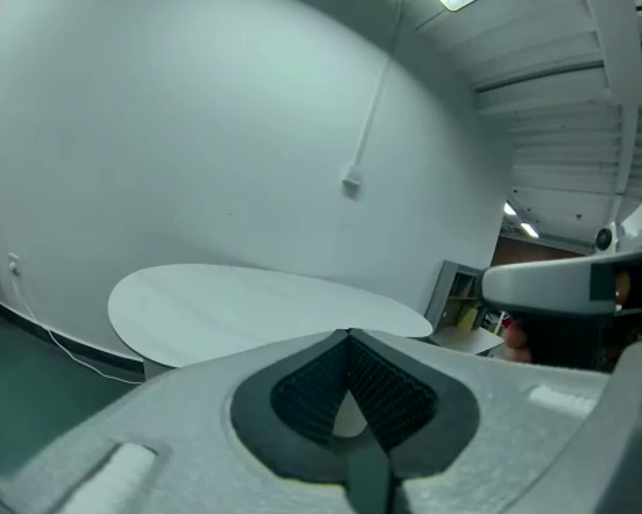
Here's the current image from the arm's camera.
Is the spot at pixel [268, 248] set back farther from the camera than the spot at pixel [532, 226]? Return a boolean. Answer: False
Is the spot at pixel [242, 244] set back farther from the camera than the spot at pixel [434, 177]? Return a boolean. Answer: False
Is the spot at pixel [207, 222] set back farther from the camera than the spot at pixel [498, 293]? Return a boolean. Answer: True
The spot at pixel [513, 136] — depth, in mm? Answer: 1434
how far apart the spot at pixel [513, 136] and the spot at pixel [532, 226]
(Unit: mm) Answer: 3742
